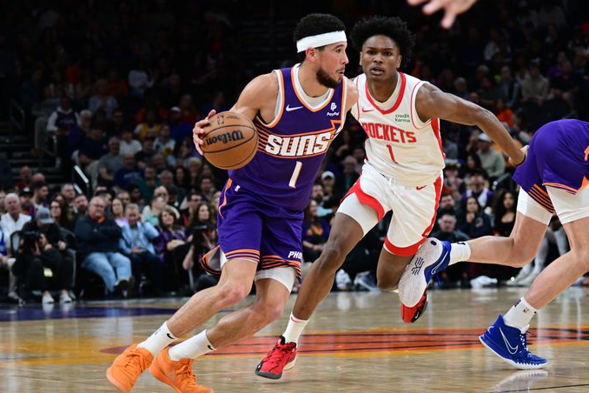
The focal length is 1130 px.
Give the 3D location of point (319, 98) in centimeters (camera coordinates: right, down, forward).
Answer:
(13, -52, 602)

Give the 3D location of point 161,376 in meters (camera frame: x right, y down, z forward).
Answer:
(-0.67, 0.90, 5.67)

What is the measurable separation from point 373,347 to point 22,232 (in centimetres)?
683

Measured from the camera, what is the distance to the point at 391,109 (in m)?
6.76

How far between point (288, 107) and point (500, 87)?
536 inches

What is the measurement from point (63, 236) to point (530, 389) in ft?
29.9

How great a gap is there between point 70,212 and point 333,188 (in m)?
4.02

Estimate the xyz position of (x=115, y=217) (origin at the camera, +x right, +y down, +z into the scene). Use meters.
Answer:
(-2.31, 0.28, 14.60)

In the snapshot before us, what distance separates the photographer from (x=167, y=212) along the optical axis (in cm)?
1467

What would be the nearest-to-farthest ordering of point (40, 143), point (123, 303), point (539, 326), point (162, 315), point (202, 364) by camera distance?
1. point (202, 364)
2. point (539, 326)
3. point (162, 315)
4. point (123, 303)
5. point (40, 143)

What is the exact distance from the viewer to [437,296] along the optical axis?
13.6 m

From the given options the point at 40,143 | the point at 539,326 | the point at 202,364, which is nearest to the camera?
the point at 202,364

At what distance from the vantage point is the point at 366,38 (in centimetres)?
690

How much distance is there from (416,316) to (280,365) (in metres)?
1.37

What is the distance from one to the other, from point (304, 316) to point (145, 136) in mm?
11877

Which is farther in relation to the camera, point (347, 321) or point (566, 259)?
point (347, 321)

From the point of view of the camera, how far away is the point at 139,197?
15.6 metres

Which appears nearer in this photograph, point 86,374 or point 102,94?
point 86,374

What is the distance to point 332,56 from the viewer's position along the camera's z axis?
6.02 metres

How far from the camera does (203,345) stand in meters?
5.71

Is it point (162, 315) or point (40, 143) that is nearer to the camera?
point (162, 315)

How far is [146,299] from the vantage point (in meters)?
14.1

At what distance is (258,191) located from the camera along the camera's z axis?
5.92m
